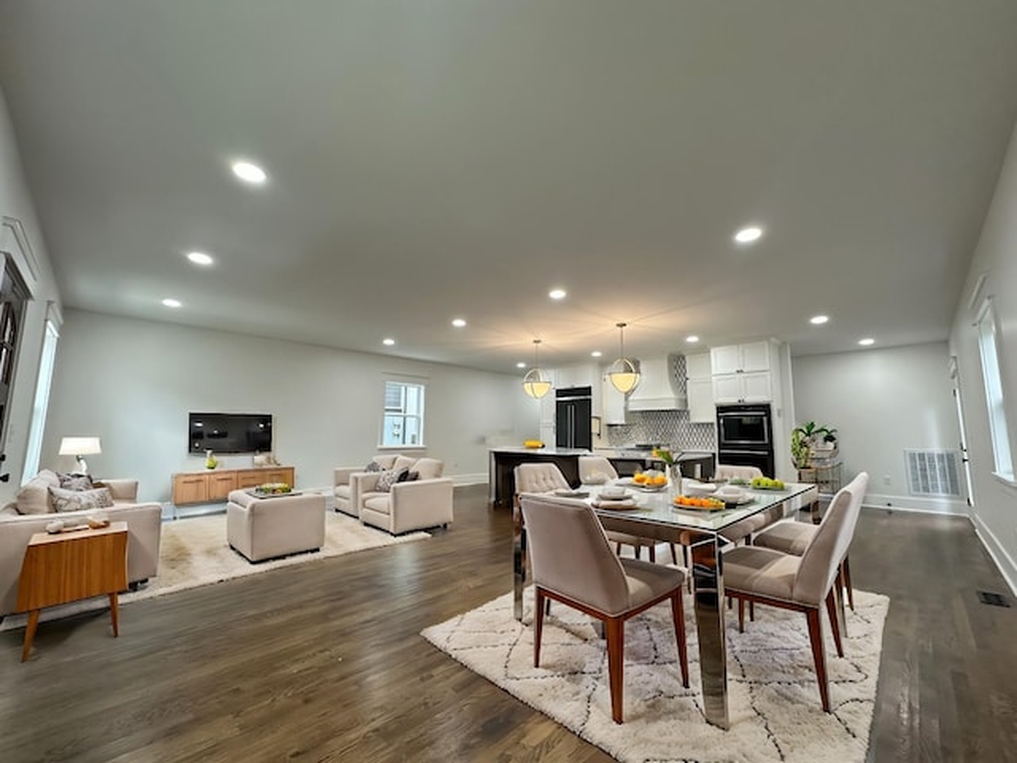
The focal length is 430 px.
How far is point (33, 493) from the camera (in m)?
3.025
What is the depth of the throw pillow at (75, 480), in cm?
376.6
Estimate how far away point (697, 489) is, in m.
2.807
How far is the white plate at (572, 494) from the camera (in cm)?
278.4
